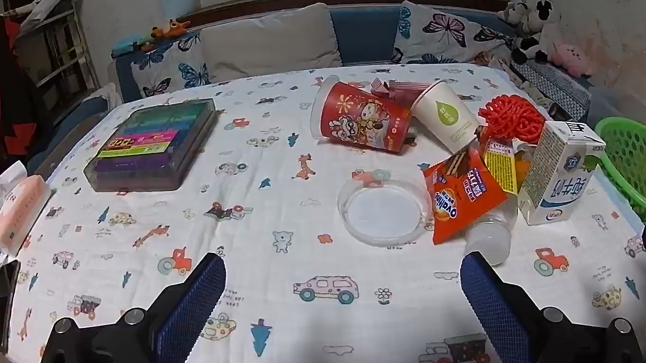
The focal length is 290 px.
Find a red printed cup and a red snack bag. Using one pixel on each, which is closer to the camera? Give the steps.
Red printed cup: at (347, 114), depth ≈ 35.0 cm
Red snack bag: at (464, 189), depth ≈ 24.1 cm
Comparison: 24.1 < 35.0
Answer: red snack bag
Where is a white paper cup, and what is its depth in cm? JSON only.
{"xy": [437, 108], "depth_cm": 33.5}
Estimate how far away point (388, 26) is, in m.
1.226
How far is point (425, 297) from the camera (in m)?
0.220
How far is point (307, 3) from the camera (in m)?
1.407
